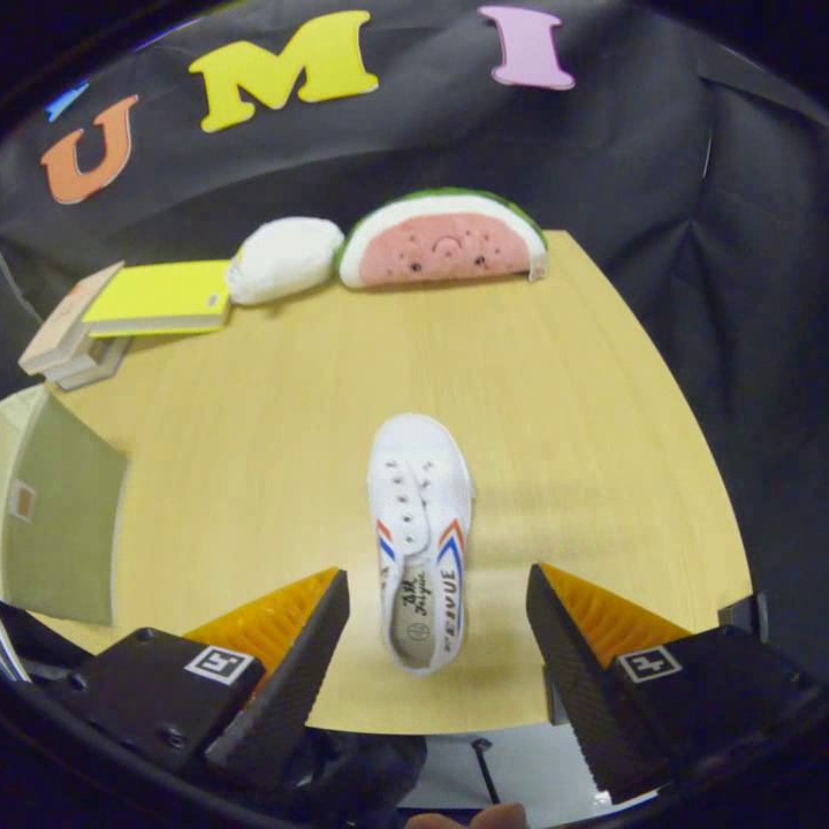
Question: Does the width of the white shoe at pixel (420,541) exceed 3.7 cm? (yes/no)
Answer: Yes.

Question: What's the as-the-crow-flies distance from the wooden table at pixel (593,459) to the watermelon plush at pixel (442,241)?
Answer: 34.8 cm.

